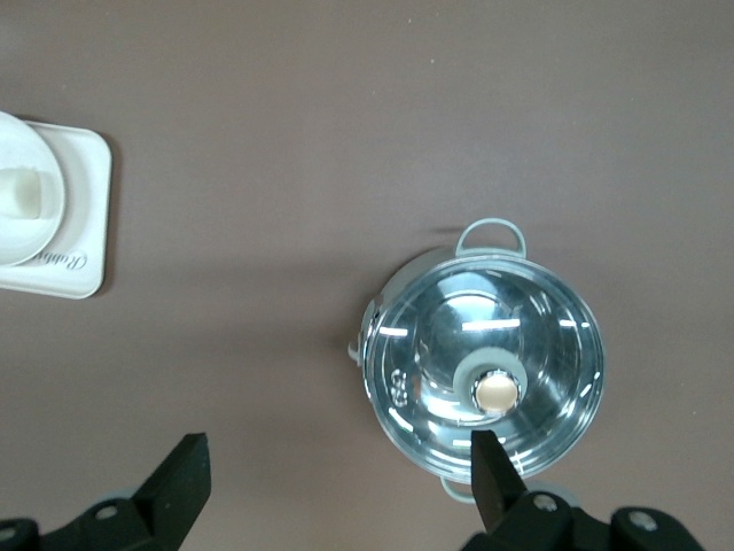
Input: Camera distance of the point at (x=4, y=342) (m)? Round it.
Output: 0.61
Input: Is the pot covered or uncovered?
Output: Covered
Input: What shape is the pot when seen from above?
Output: Round
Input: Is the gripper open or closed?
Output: The gripper is open.
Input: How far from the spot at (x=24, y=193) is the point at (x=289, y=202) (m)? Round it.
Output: 0.35
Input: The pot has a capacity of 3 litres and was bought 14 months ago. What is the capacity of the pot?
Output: 3 litres
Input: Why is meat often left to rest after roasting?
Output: Resting helps the meat keep its juices when it is cut.
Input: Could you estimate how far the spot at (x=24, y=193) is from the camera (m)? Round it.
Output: 0.57
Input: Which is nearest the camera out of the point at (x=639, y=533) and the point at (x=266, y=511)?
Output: point at (x=639, y=533)
